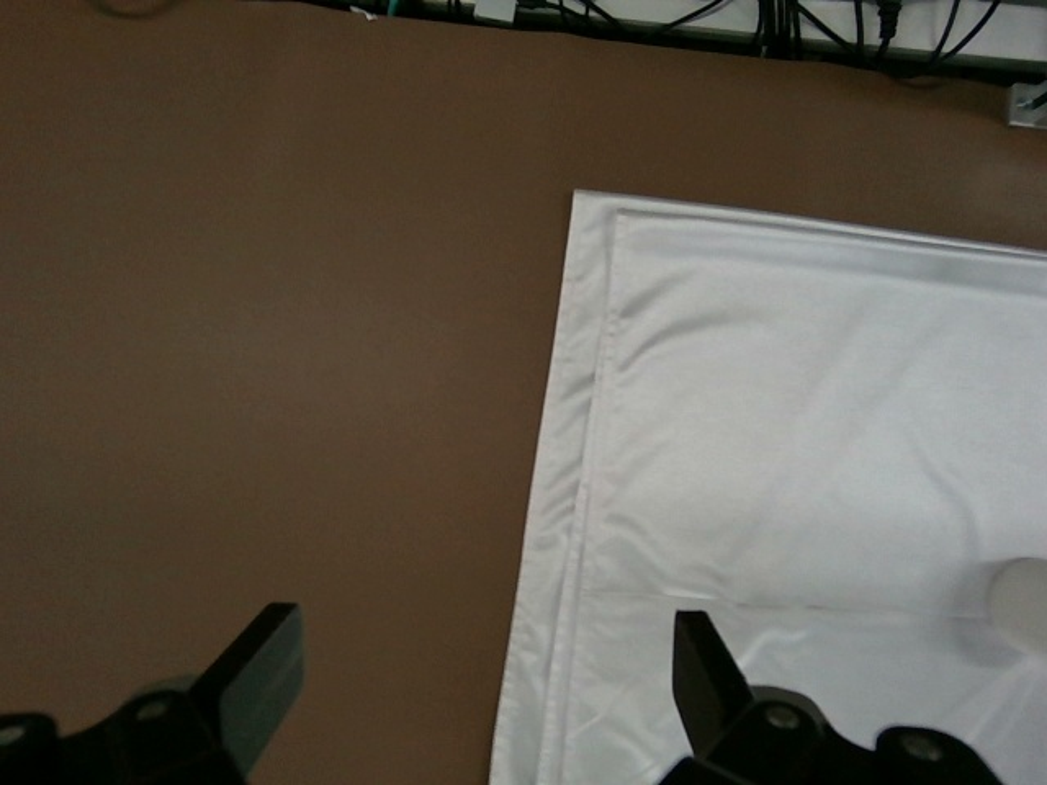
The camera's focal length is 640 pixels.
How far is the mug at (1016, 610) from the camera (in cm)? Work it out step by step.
True size ≈ 7.8 cm
Edges: (1016, 560), (1016, 648)
Size in the image = 648 - 560 = 88 px
Distance = focal length · true size / size in the image = 640 · 7.8 / 88 = 56.7 cm
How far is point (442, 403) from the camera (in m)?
0.598
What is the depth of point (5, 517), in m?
0.594
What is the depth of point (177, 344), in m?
0.600
